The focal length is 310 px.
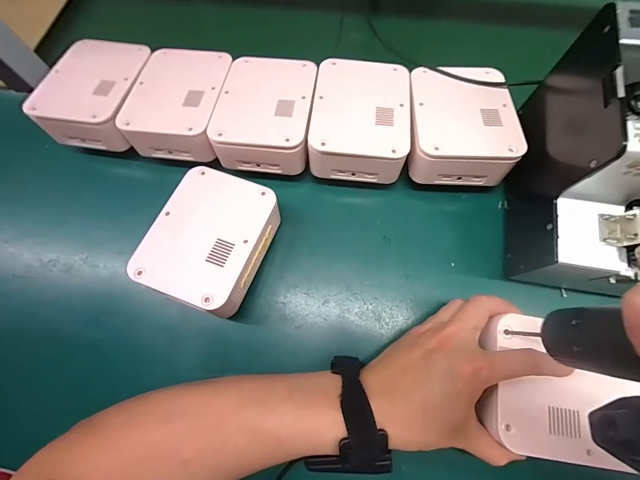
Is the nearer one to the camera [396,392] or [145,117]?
[396,392]

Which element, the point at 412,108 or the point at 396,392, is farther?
the point at 412,108

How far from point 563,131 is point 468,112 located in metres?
0.087

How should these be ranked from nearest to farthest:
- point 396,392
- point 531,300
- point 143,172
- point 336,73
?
point 396,392 < point 531,300 < point 336,73 < point 143,172

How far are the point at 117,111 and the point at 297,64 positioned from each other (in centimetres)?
19.9

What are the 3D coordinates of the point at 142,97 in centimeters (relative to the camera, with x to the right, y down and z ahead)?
(-19.1, -15.3, 33.6)

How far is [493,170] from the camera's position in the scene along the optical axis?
304mm

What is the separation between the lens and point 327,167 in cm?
31.7

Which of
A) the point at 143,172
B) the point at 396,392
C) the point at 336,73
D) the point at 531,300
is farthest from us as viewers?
the point at 143,172

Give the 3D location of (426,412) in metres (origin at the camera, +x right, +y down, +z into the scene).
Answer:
(0.073, 0.118, 0.214)

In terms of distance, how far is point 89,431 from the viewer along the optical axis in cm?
23.2

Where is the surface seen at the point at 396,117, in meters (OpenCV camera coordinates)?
(0.077, -0.123, 0.312)

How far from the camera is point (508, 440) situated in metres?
0.222

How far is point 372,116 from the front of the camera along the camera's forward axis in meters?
0.312

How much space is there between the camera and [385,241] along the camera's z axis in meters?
0.332

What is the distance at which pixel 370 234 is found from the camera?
1.097 feet

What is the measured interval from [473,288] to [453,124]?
6.42 inches

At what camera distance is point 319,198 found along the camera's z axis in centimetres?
34.9

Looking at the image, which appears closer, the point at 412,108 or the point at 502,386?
the point at 502,386

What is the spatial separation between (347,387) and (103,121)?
0.344 m

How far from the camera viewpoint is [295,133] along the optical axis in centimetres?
30.6

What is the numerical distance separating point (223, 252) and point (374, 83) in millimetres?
233

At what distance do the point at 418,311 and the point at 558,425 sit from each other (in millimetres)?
130
